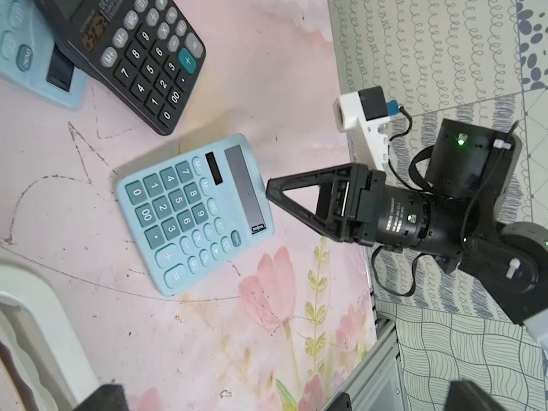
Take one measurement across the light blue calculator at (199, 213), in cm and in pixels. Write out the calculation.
Actual span ≈ 11.7 cm
Endpoints: (177, 157), (220, 264)
Span in pixels = √((220 − 177)² + (264 − 157)²) = 115 px
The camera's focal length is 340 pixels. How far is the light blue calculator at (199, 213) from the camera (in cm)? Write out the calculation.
Distance from the camera = focal length × actual span ÷ span in pixels = 340 × 11.7 ÷ 115 = 34.6 cm
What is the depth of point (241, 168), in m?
0.394
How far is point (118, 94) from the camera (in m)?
0.295
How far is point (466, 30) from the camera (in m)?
0.532
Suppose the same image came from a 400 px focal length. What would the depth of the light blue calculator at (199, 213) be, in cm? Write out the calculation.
Distance from the camera = focal length × actual span ÷ span in pixels = 400 × 11.7 ÷ 115 = 40.7 cm
